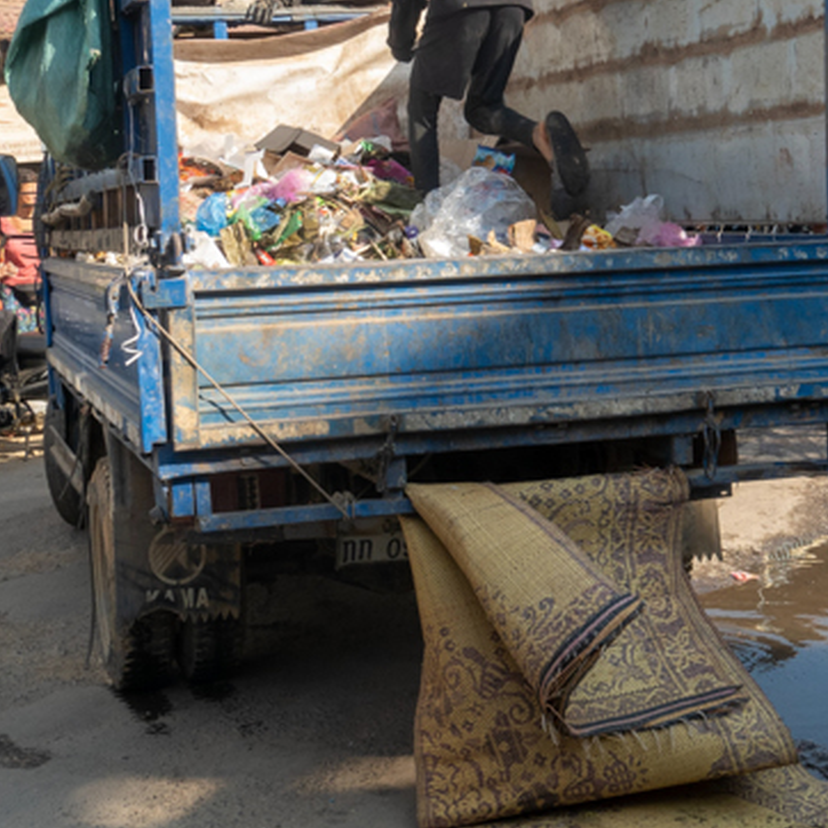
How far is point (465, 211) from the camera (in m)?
4.88
